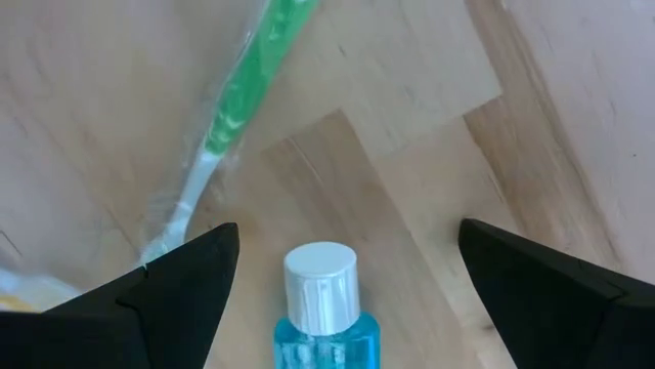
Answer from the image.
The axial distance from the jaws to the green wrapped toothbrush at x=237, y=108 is 0.009 meters.
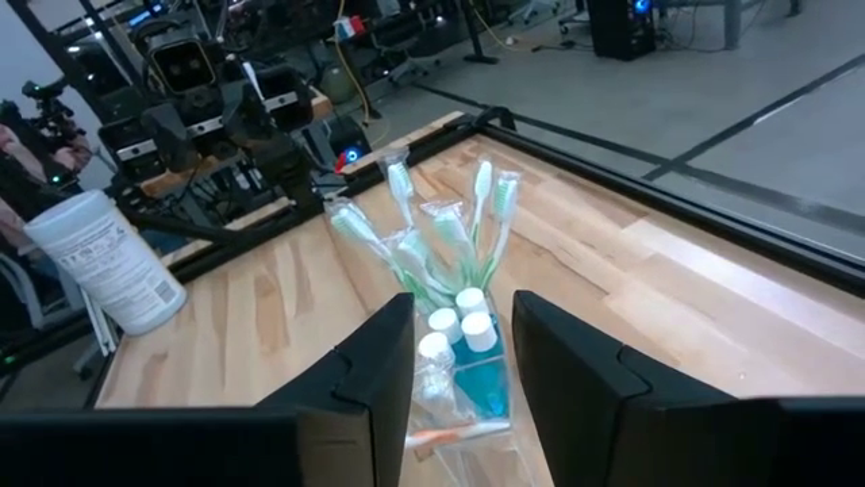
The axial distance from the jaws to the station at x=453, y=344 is 0.187 meters.
